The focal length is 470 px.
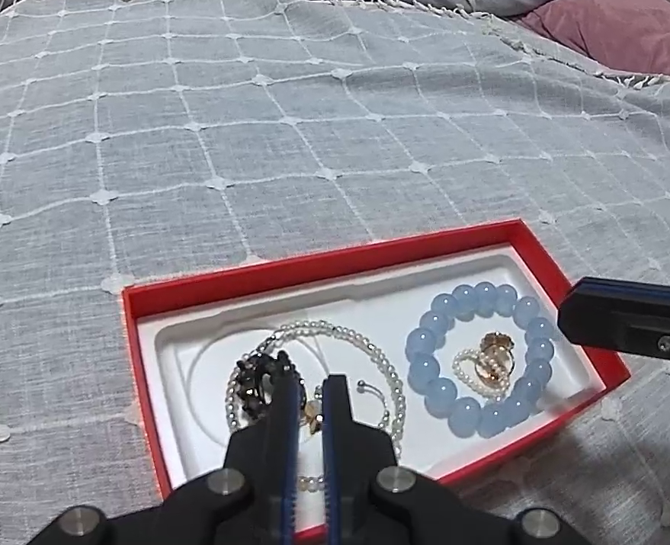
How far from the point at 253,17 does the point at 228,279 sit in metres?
0.477

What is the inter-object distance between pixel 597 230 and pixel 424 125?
0.167 metres

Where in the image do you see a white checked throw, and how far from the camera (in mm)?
[101, 157], 277 mm

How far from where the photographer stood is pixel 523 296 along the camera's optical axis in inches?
7.93

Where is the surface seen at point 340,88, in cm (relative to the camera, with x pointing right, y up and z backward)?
(0.6, 16.3, -39.5)

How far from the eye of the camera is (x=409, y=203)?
0.982ft

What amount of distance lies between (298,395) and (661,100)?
71.6 cm

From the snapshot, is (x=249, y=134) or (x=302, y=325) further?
(x=249, y=134)

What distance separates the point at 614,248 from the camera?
0.314m

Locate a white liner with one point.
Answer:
(380, 310)

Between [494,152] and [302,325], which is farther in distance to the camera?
[494,152]

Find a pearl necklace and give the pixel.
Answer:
[375,352]

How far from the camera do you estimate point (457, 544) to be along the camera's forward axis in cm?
6.2

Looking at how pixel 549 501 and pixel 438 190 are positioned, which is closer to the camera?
pixel 549 501

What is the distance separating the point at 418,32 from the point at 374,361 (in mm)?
513

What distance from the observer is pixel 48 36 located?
0.418 metres

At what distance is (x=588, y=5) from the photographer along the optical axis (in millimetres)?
706

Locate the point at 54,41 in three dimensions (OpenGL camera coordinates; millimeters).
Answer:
(-309, 259, -408)

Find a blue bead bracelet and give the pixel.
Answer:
[424, 379]

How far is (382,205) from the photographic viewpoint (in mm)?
292

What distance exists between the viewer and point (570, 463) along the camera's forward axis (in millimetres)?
191
